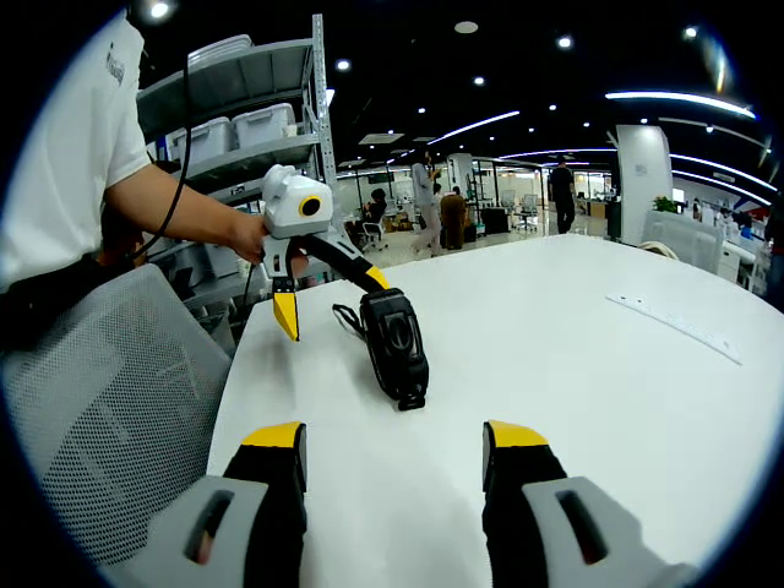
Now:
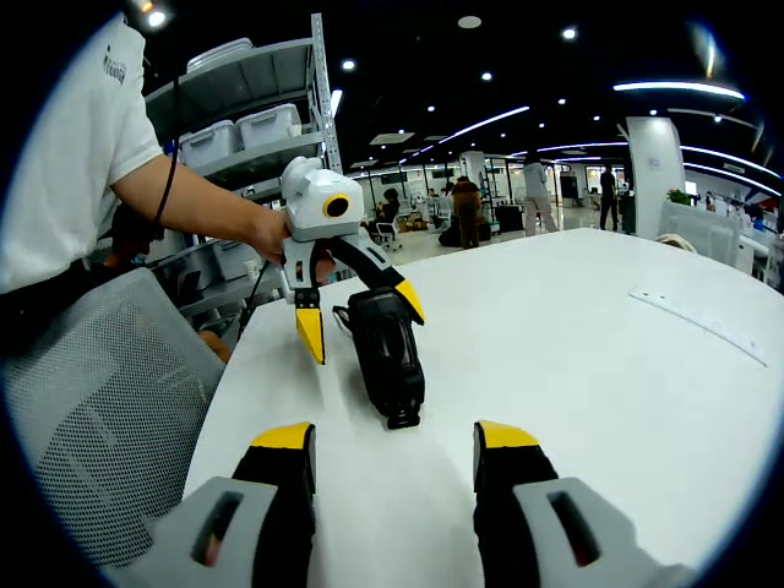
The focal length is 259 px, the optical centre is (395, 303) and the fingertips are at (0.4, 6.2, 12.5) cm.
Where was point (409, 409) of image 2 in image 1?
[416, 393]
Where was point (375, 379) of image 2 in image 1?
[384, 368]
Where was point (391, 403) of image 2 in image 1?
[401, 388]
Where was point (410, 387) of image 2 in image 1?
[415, 375]
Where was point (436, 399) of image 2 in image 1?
[435, 393]
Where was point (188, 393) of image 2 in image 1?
[196, 388]
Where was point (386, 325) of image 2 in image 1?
[398, 321]
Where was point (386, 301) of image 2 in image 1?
[397, 301]
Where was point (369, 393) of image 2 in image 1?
[380, 381]
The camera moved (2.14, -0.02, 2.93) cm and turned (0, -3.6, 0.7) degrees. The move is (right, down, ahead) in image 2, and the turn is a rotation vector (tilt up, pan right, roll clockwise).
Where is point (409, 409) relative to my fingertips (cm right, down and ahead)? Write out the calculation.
Same point in image 1: (416, 393)
Lens distortion: small
Without the rotation = (416, 393) rotated by (0, 3.6, -0.7) degrees = (434, 393)
Shift in x = 434 - 409 = 25 px
Pixels from centre = 434 - 395 = 39 px
Depth = (focal length × move right - pixels from centre × move ahead) / shift = (259 × 2.14 - 39 × 2.93) / 25 = (554.26 - 114.27) / 25 = 439.99 / 25 = 17.6 cm
Right of the camera ≈ 1.0 cm
Down from the camera ≈ 7.7 cm
Offset = (right, down, depth) - fingertips = (1.0, 7.7, 17.6) - (0.4, 6.2, 12.5) = (0.6, 1.5, 5.1) cm
Would closing now pinch that exact spot? no
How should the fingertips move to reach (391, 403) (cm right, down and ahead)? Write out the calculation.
Same point in image 1: (401, 388)
Lens distortion: small
Without the rotation = (401, 388) rotated by (0, 3.6, -0.7) degrees = (418, 388)
Shift in x = 418 - 391 = 27 px
Pixels from centre = 418 - 395 = 23 px
Depth = (focal length × move right - pixels from centre × move ahead) / shift = (259 × 2.14 - 23 × 2.93) / 27 = (554.26 - 67.39) / 27 = 486.87 / 27 = 18.0 cm
Right of the camera ≈ -0.3 cm
Down from the camera ≈ 7.4 cm
Offset = (right, down, depth) - fingertips = (-0.3, 7.4, 18.0) - (0.4, 6.2, 12.5) = (-0.7, 1.2, 5.5) cm
Would closing now pinch that exact spot? no
